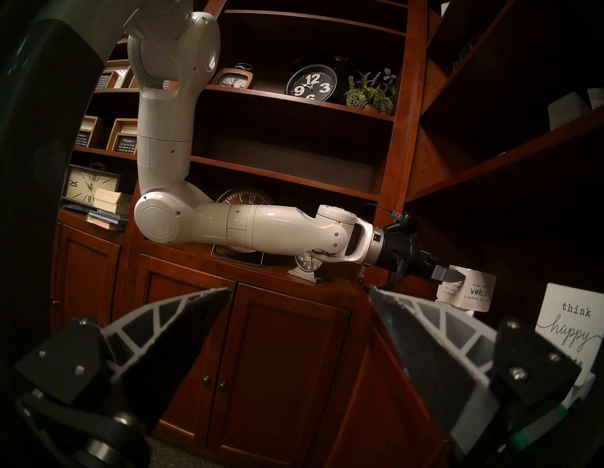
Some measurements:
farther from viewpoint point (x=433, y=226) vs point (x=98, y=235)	point (x=98, y=235)
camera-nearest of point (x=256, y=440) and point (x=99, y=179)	point (x=256, y=440)
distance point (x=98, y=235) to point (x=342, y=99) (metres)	1.020
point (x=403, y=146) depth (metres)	0.626
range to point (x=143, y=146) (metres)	0.343
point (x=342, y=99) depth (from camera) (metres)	0.803
